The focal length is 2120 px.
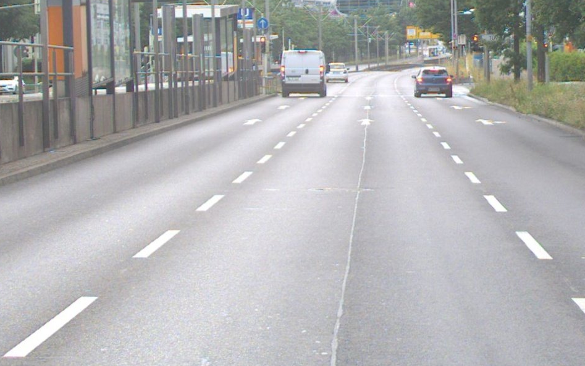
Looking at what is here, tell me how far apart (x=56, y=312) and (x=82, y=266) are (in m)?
3.22

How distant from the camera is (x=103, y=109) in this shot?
133ft

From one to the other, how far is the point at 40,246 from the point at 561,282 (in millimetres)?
5155

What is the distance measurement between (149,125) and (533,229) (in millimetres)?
28322

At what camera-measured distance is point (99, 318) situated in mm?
13421

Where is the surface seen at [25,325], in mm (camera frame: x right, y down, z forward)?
(-1627, 862, 13042)

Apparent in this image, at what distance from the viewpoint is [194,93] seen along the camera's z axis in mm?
58503

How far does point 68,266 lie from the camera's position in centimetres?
1683

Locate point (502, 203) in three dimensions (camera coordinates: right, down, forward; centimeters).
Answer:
(247, 24, 2484)

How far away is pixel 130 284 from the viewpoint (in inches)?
608

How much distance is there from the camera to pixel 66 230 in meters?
20.1

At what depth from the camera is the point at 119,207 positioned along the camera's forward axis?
24.0m

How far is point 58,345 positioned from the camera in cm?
1211

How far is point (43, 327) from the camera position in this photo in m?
12.9

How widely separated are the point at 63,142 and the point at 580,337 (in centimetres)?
2388

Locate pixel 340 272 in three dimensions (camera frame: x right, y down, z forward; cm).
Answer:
(37, 68, 1620)
